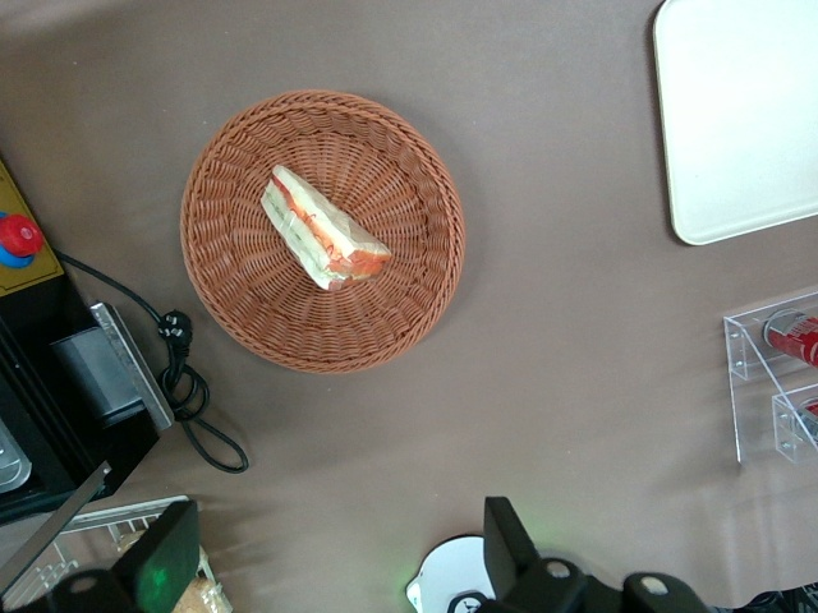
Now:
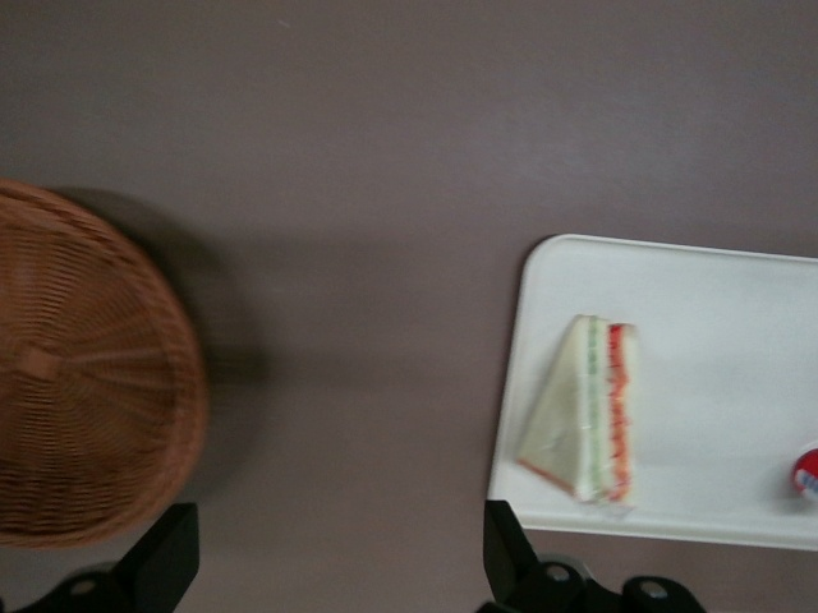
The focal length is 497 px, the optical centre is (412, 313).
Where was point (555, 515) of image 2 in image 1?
[727, 226]
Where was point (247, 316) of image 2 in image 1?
[457, 150]
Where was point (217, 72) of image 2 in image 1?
out of view
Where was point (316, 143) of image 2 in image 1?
out of view
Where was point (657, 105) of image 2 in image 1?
out of view
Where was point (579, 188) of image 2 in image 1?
out of view
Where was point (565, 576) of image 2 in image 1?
on the gripper
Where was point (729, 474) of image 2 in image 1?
out of view
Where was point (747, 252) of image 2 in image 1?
out of view
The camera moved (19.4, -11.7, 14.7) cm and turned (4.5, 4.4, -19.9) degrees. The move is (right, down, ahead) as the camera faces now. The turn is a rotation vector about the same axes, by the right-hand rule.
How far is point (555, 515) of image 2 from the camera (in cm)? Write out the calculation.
Match in image 1: (727, 226)
Lens distortion: small
With the camera's turn undone = (727, 226) rotated by (-4.5, -4.4, 19.9) degrees = (679, 368)
Disparity in y = 368 - 515 = -147 px
Pixels from centre = 368 - 313 = 55 px
Depth = (focal length * move down - pixels from centre * move ahead) / disparity = (497 * (-11.7) - 55 * 14.7) / (-147) = (-5814.9 - 808.5) / (-147) = -6623.4 / (-147) = 45.1 cm
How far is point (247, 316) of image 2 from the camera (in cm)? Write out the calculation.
Match in image 1: (457, 150)
Lens distortion: small
With the camera's turn undone = (457, 150) rotated by (-4.5, -4.4, 19.9) degrees = (464, 210)
Disparity in x = 464 - 247 = 217 px
Pixels from centre = 464 - 412 = 52 px
Depth = (focal length * move right - pixels from centre * move ahead) / disparity = (497 * 19.4 - 52 * 14.7) / 217 = (9641.8 - 764.4) / 217 = 8877.4 / 217 = 40.9 cm
